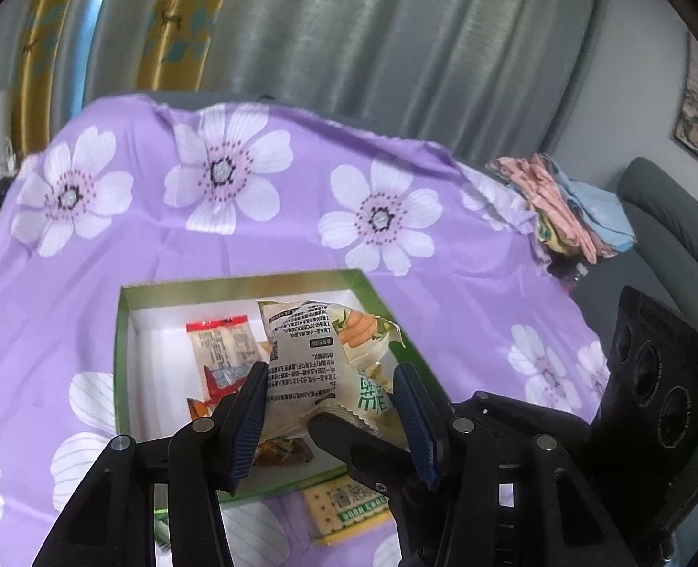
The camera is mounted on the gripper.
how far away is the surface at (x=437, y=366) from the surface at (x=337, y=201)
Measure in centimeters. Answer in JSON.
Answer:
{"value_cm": 32.1}
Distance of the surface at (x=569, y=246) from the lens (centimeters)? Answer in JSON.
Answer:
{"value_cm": 63.1}
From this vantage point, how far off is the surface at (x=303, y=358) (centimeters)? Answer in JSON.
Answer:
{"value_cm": 10.6}
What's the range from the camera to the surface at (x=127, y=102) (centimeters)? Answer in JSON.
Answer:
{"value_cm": 33.3}
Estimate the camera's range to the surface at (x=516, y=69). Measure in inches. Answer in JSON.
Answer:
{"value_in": 32.2}
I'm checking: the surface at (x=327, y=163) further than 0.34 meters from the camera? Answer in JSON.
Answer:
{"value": true}
